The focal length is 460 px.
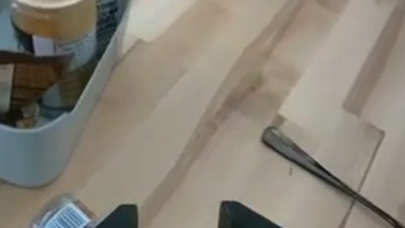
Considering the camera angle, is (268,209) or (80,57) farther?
(268,209)

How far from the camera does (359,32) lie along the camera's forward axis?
1.690ft

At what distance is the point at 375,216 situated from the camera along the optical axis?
37.5 cm

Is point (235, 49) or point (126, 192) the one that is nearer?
point (126, 192)

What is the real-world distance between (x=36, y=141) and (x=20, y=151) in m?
0.015

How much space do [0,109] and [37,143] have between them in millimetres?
42

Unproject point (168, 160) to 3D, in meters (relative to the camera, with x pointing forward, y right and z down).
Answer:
(0.365, -0.028, 0.036)

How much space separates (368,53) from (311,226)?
0.217 meters

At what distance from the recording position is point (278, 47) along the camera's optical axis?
474mm

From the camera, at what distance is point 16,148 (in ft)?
0.902

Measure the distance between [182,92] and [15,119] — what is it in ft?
0.502

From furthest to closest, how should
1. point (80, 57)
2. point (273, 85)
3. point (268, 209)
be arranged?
point (273, 85) > point (268, 209) > point (80, 57)

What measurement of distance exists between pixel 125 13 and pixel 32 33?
3.80 inches

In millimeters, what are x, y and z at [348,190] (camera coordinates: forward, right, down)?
(382, 113, 61)

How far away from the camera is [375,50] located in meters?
0.502

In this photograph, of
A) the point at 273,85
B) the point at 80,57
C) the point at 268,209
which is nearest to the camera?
the point at 80,57

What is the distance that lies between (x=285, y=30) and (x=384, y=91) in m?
0.111

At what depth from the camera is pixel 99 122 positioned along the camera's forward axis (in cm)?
37.2

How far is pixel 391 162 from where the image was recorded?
16.21 inches

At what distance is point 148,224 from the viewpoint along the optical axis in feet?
1.071

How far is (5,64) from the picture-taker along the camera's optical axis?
0.254m

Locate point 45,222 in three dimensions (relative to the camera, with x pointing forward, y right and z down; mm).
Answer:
(270, -97, 67)
